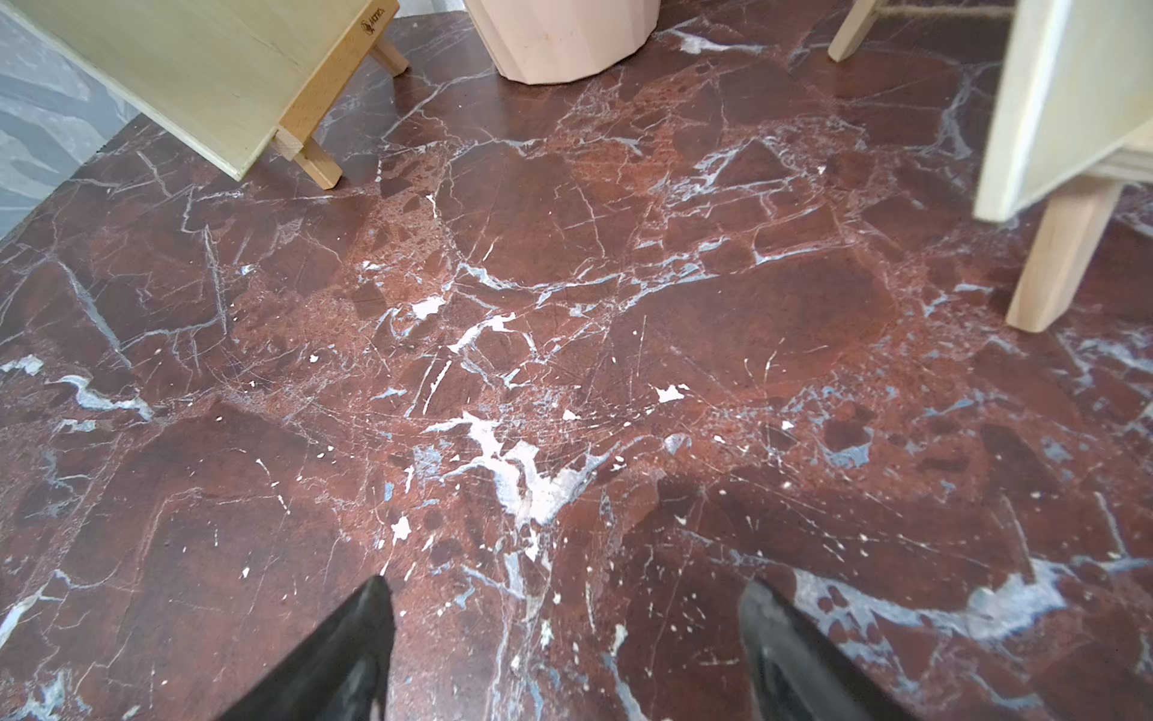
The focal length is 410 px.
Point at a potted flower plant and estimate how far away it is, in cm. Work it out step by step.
Location: (560, 38)
Opposite edges: (483, 42), (645, 42)
Size in the image = 645 − 483 = 162 px
Actual size ≈ 13.2 cm
Distance from the camera = focal length × actual size / size in the image = 410 × 13.2 / 162 = 33.4 cm
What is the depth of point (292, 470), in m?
0.221
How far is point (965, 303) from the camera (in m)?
0.188
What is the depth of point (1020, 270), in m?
0.190
